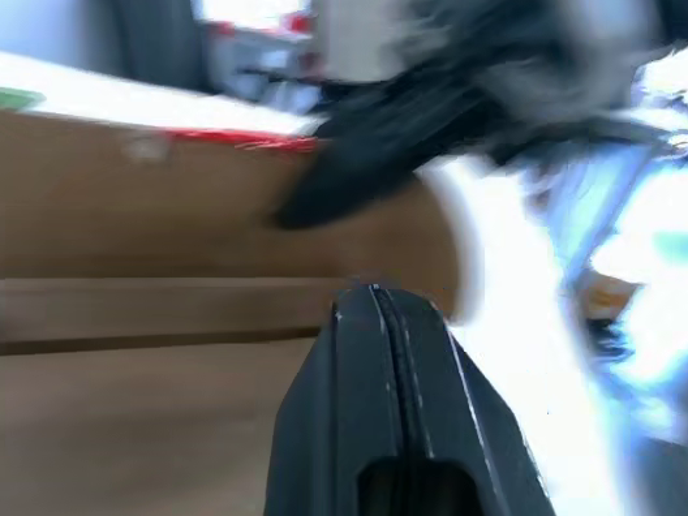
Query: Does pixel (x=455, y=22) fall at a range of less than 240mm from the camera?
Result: yep
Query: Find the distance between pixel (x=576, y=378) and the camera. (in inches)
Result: Depth: 13.8in.
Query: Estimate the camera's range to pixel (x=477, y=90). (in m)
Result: Maybe 0.161m.
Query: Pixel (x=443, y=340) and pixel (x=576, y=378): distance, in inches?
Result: roughly 12.6in
